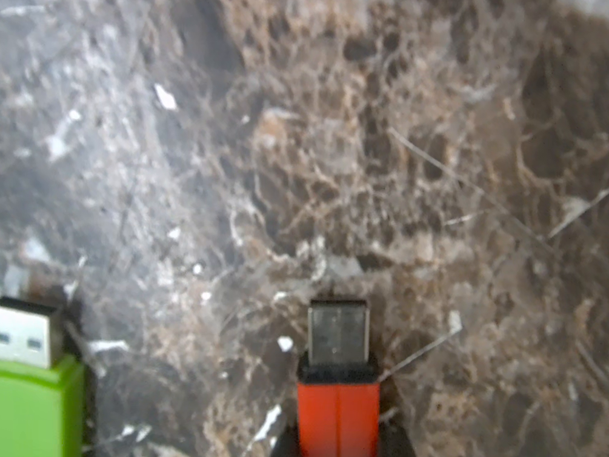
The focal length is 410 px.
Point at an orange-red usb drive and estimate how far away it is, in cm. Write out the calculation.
Pixel: (337, 371)
Edges: (297, 413), (378, 413)
Apparent size = 378 - 297 = 81 px
Real size ≈ 1.7 cm
Distance from the camera = focal length * real size / apparent size = 410 * 1.7 / 81 = 8.6 cm
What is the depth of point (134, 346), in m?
0.088
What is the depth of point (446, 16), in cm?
6.9
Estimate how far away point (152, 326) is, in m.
0.086
